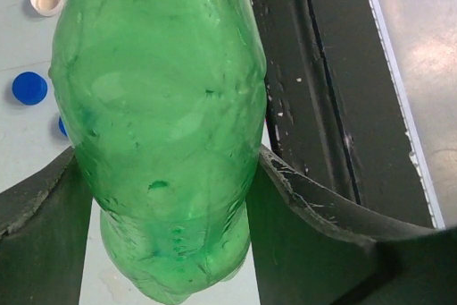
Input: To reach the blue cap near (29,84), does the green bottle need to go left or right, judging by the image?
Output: left
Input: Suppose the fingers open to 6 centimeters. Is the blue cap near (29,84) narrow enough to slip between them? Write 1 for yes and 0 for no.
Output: 1
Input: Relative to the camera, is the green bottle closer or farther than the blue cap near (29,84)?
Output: closer
